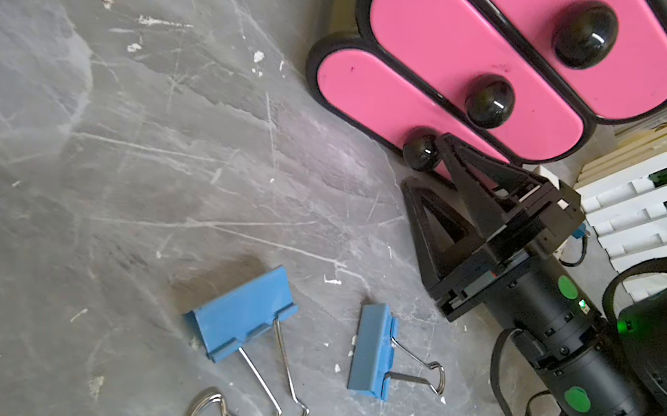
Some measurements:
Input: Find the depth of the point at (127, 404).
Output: 0.166 meters.
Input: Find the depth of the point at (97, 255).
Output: 0.183 meters.
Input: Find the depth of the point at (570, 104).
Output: 0.253 meters.
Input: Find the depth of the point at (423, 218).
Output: 0.292 meters.
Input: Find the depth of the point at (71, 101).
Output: 0.202 meters.
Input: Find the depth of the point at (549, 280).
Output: 0.225 meters.
